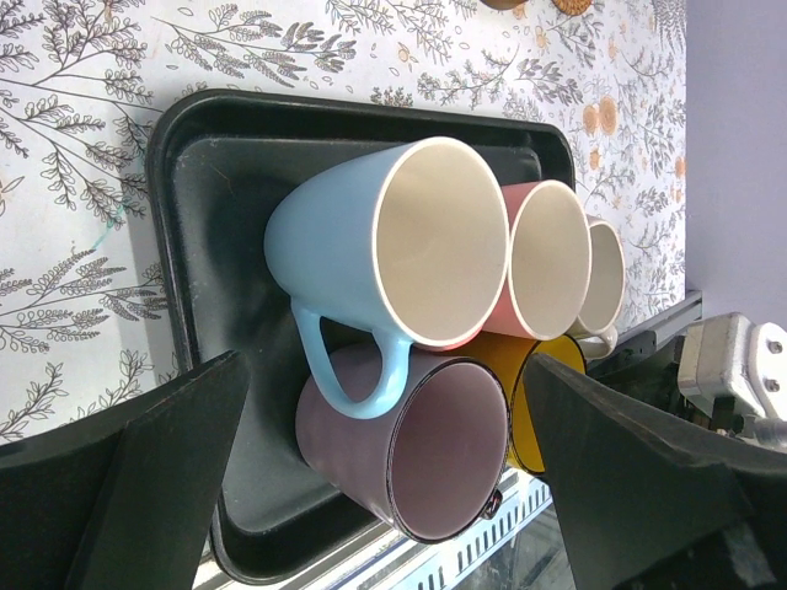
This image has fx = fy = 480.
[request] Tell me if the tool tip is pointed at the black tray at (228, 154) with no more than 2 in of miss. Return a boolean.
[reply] False
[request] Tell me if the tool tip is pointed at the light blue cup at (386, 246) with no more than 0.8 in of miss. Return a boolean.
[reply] False
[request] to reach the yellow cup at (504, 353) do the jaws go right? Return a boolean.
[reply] True
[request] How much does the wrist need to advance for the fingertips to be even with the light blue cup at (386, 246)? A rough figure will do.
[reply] 10 cm
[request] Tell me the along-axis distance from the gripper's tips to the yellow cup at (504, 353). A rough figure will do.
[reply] 8 cm
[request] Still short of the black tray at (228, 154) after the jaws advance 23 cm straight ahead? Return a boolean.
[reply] False
